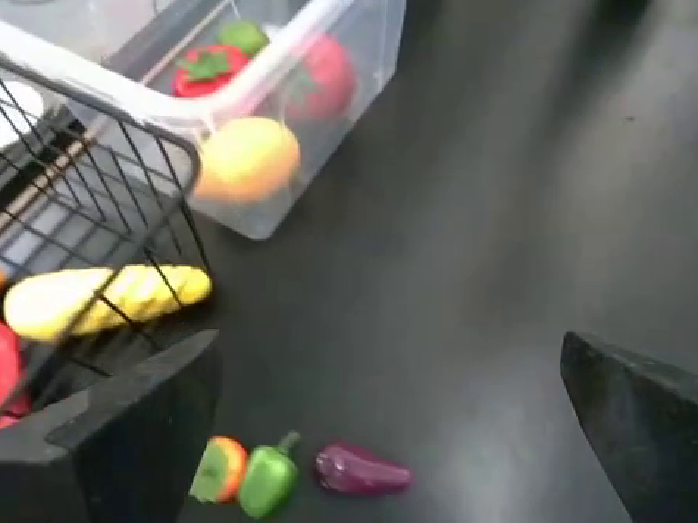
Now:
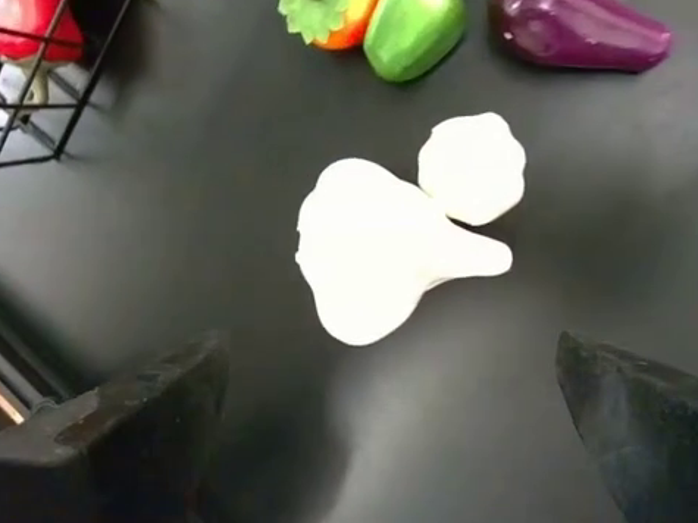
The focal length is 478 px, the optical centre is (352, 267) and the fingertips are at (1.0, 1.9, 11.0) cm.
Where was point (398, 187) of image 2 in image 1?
out of view
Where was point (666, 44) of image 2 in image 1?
[409, 475]
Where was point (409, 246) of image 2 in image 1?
out of view
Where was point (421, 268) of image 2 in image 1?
out of view
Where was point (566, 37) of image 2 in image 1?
[355, 482]
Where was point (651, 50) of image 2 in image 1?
[402, 480]
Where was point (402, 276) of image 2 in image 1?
out of view
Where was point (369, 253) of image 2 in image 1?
out of view
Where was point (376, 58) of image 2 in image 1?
[246, 505]
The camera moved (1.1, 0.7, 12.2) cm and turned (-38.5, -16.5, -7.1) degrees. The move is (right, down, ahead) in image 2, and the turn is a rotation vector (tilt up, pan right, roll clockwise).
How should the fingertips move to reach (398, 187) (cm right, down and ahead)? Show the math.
Match in image 1: out of view, so can't triangulate
Depth ~ 16.0 cm
Right of the camera = (x - centre x) * depth / focal length = (398 - 352) * 16.0 / 478 = 1.5 cm
Down from the camera = (y - centre y) * depth / focal length = (187 - 267) * 16.0 / 478 = -2.7 cm
Offset = (right, down, depth) - fingertips = (1.5, -2.7, 16.0) - (1.0, 1.9, 11.0) = (0.5, -4.6, 5.0) cm
Between the fingers? no
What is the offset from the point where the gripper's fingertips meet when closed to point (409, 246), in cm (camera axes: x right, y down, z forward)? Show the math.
Match in image 1: out of view, so can't triangulate
Depth ~ 15.6 cm
Right of the camera = (x - centre x) * depth / focal length = (409 - 352) * 15.6 / 478 = 1.9 cm
Down from the camera = (y - centre y) * depth / focal length = (246 - 267) * 15.6 / 478 = -0.7 cm
Offset = (right, down, depth) - fingertips = (1.9, -0.7, 15.6) - (1.0, 1.9, 11.0) = (0.9, -2.6, 4.6) cm
Between the fingers? no
